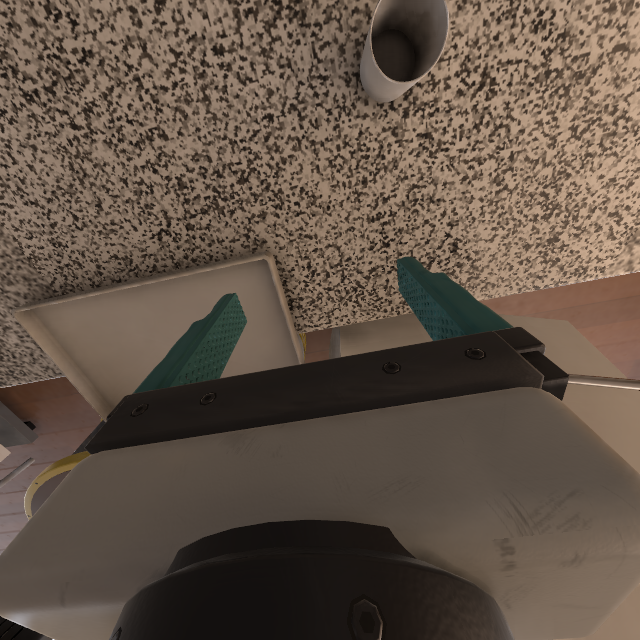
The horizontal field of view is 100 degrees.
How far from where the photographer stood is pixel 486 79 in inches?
12.58

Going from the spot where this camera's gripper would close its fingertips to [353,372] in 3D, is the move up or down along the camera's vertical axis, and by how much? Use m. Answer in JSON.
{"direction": "down", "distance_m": 0.033}

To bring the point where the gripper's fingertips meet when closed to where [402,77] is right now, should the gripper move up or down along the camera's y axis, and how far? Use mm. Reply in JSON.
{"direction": "up", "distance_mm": 266}

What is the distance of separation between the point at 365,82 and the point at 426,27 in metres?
0.07

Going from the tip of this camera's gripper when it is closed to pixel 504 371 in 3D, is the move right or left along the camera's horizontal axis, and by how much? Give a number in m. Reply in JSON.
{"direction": "right", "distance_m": 0.043}

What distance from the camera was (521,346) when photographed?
7.8 cm

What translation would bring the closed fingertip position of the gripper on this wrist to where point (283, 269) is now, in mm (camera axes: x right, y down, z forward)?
(-58, -63, 249)

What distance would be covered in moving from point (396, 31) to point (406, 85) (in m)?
0.10

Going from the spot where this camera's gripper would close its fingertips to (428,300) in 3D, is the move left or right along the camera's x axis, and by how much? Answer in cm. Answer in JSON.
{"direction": "right", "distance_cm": 5.3}

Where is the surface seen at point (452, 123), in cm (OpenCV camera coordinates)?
(17.0, -25.2, 34.0)

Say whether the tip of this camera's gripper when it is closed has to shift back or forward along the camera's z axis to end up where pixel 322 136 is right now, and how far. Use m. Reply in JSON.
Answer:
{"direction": "forward", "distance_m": 0.162}

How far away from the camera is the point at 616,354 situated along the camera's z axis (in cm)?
146.8

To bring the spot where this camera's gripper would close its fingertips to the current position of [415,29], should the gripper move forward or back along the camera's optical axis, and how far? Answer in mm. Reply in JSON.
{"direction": "forward", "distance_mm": 93}

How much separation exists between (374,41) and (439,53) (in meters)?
0.10

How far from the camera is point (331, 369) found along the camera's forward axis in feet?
0.24

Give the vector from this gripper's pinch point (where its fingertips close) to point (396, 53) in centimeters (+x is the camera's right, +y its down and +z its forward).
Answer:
(8.9, -28.4, 11.7)

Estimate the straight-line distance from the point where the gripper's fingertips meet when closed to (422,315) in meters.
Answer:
0.07

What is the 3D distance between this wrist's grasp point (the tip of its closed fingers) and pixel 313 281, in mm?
263

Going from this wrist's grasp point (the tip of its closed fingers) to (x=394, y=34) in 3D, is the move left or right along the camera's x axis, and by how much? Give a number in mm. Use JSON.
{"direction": "right", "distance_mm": 84}

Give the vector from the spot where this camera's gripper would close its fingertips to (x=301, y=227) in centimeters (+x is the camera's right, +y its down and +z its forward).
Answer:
(-2.6, -12.1, 21.7)
